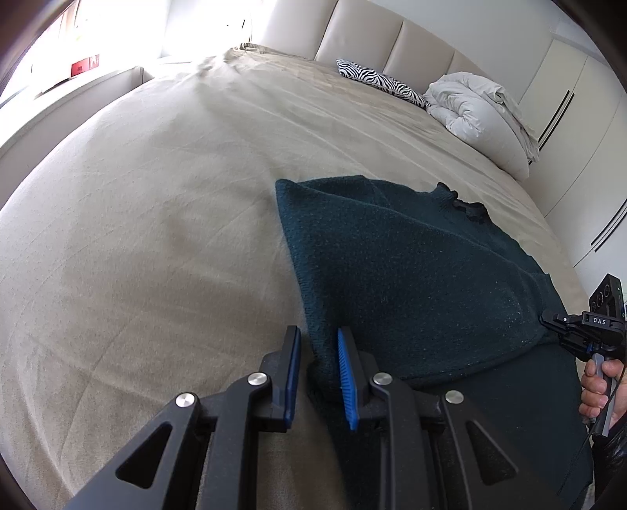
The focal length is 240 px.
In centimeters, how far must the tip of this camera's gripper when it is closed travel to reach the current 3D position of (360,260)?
5.2

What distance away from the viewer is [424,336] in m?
0.129

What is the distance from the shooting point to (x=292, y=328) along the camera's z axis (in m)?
0.108

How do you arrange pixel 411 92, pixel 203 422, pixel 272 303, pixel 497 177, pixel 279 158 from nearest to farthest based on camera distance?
pixel 203 422 < pixel 272 303 < pixel 279 158 < pixel 497 177 < pixel 411 92

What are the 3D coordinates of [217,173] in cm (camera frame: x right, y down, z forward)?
(-7.4, -7.4, 16.3)

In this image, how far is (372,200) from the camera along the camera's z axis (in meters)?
0.195

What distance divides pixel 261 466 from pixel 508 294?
0.255 metres

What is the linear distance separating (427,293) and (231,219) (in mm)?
136

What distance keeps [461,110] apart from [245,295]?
4.296 feet

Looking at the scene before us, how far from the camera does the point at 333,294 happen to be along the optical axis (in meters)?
0.126

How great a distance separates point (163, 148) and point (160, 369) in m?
0.186

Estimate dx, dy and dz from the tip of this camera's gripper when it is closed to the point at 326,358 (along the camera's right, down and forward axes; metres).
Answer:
(0.006, 0.006, -0.025)

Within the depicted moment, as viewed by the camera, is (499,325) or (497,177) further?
(497,177)

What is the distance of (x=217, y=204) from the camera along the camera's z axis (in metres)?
0.145

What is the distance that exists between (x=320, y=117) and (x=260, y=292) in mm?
320

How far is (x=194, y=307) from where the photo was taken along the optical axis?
10.3 cm

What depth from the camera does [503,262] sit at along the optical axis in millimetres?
218

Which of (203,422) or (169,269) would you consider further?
(169,269)

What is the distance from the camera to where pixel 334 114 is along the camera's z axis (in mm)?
352

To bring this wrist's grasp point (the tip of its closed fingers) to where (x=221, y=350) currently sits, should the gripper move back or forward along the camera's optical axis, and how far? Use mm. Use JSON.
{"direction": "back", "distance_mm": 34}

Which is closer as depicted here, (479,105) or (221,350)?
(221,350)

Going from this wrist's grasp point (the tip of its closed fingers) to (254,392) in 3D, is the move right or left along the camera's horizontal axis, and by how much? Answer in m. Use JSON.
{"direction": "left", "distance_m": 0.019}

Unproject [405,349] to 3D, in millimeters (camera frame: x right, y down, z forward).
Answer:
(50, 43, 121)

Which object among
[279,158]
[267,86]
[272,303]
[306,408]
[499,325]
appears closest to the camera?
[306,408]

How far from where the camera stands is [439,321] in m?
0.139

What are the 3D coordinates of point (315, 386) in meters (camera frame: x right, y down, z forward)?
(0.001, 0.052, 0.100)

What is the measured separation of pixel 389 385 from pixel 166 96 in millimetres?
431
